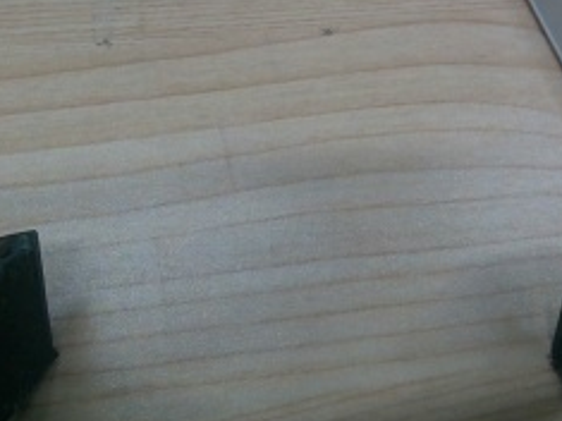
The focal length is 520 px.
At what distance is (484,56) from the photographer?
131 millimetres

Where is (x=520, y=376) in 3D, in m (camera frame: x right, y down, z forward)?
(0.043, 0.030, 0.095)

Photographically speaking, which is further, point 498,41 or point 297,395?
point 498,41

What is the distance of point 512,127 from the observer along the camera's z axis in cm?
12.1

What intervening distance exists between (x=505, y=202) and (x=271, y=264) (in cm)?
5.1

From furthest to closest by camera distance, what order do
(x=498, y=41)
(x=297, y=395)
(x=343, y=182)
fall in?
(x=498, y=41) > (x=343, y=182) > (x=297, y=395)

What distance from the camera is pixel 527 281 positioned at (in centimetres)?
10.4

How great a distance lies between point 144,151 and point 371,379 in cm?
6.7

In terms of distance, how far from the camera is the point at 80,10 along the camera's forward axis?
0.433 ft

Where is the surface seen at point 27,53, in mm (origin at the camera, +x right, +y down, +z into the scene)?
(-62, -38, 125)

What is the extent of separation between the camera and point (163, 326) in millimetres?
96

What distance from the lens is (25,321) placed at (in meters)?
0.073

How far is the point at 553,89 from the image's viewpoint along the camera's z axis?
127mm

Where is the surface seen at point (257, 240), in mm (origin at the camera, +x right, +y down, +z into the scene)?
(-5, 6, 105)

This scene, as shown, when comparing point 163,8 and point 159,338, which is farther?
point 163,8

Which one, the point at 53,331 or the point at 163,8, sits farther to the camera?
the point at 163,8

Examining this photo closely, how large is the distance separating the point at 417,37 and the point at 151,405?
0.105m

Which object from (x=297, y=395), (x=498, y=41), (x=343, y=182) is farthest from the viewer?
(x=498, y=41)

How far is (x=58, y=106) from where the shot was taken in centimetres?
11.8

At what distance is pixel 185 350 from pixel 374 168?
55 mm

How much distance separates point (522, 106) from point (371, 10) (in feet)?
0.144

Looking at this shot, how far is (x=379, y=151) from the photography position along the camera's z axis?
0.116 metres
